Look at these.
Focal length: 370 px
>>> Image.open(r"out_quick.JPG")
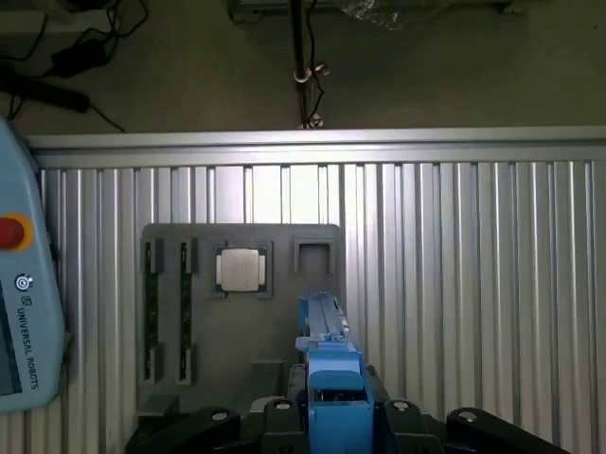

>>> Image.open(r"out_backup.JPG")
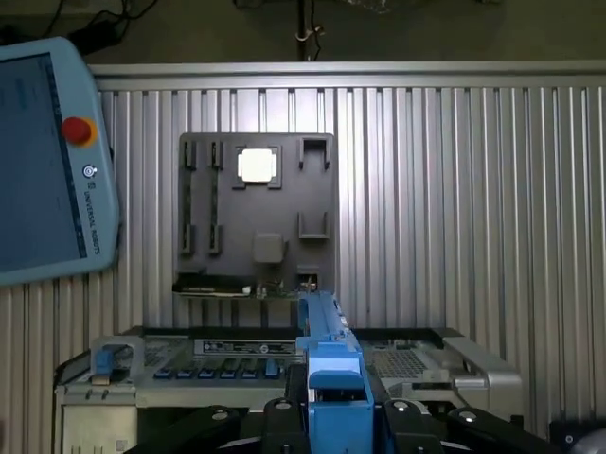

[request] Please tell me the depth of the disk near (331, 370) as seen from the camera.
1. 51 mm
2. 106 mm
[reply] 2. 106 mm
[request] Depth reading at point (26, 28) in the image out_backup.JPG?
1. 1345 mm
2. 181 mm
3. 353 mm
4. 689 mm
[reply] 1. 1345 mm
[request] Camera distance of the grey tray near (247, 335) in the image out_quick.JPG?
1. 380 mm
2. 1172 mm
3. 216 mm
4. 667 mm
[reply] 1. 380 mm
